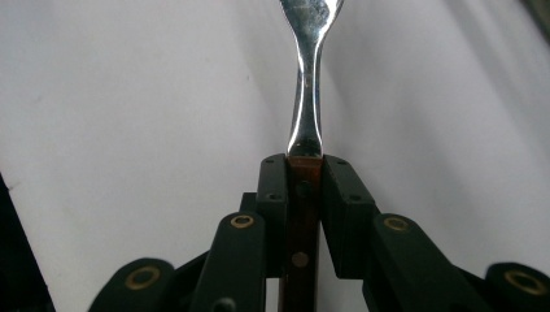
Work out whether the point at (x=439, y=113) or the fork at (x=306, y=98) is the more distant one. The point at (x=439, y=113)
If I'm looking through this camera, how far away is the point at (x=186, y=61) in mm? 139 mm
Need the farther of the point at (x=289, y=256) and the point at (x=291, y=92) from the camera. The point at (x=291, y=92)
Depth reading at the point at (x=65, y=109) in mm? 139 mm
